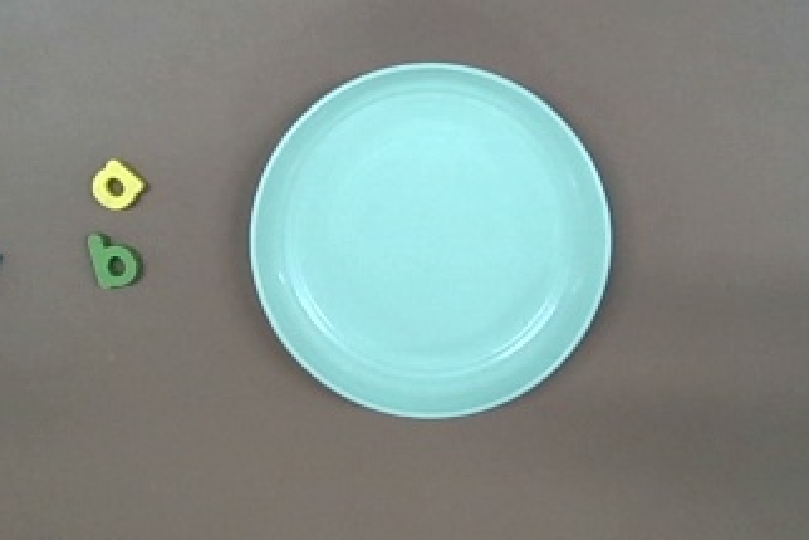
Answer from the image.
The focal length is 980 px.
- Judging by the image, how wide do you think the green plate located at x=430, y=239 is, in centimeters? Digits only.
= 20.0
